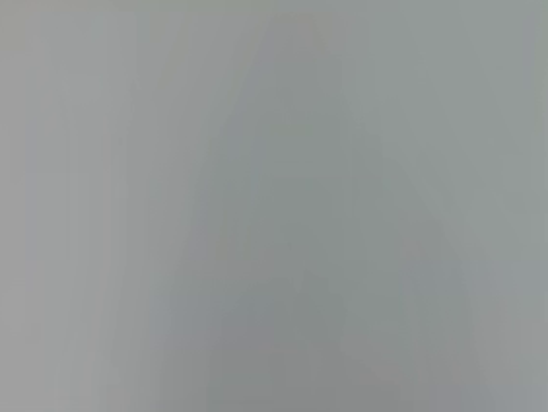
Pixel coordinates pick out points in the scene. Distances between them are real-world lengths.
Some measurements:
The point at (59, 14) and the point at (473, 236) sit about 22.1 centimeters from each other.
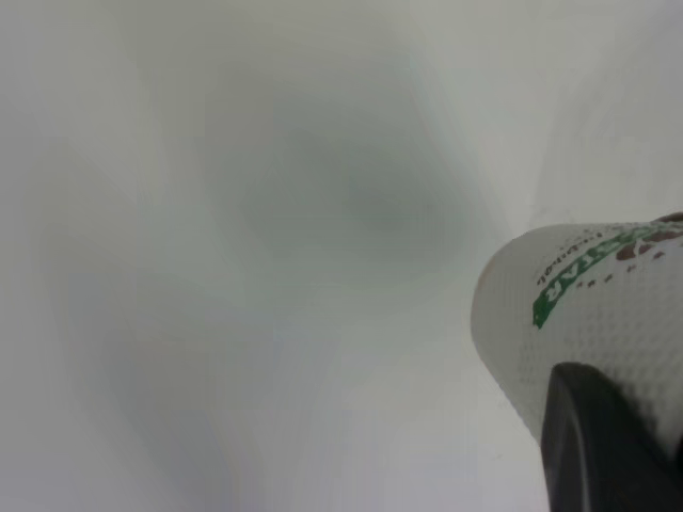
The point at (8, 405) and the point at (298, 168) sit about 20.3 centimeters from each other.
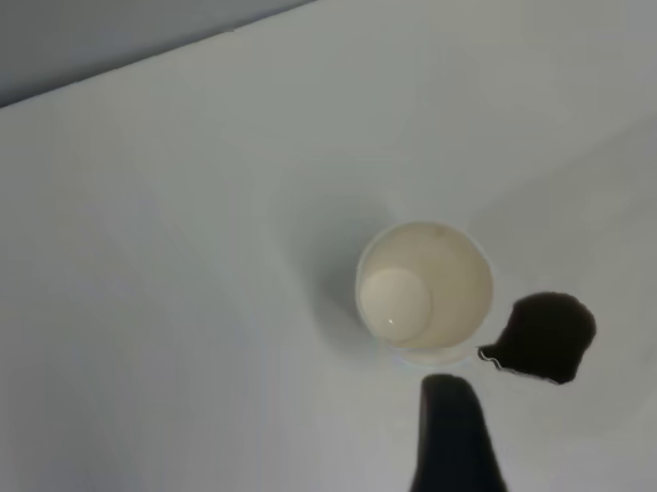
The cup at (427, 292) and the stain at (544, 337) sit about 9.8 centimeters from each other.
